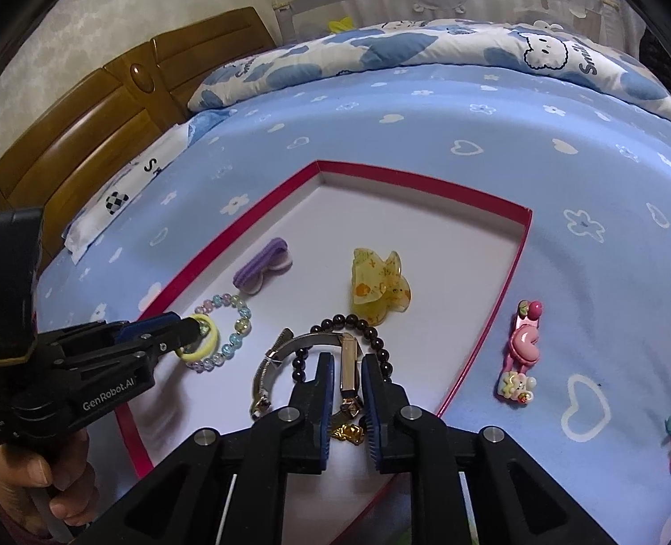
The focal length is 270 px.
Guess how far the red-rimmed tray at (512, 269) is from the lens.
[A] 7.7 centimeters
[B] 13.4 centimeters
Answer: [B] 13.4 centimeters
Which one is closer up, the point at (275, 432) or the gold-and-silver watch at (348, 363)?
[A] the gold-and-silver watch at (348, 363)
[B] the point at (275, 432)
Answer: [B] the point at (275, 432)
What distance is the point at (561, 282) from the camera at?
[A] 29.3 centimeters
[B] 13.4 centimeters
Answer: [B] 13.4 centimeters
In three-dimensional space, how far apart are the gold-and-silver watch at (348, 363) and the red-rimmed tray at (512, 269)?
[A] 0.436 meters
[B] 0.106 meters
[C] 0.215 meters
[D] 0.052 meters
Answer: [B] 0.106 meters
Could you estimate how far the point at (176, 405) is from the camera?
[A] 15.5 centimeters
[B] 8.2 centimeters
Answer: [A] 15.5 centimeters
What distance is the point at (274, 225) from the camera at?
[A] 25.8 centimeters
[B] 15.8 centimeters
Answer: [A] 25.8 centimeters
